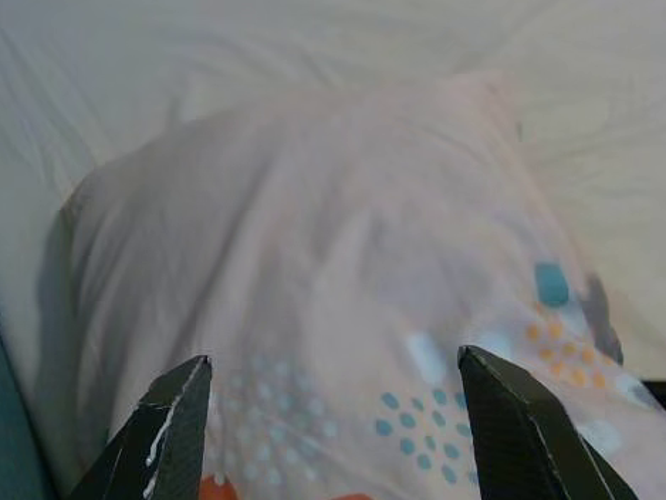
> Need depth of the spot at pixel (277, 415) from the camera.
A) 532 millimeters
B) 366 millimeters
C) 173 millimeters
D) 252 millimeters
D
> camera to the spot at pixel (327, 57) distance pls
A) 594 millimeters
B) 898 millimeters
A
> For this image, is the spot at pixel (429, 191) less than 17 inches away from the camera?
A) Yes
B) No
A
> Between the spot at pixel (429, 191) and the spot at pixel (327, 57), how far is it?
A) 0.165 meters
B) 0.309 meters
B
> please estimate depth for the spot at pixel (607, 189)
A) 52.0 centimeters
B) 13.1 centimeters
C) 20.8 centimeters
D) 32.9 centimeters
A
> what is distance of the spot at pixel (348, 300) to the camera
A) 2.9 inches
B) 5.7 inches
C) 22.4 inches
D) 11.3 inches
D
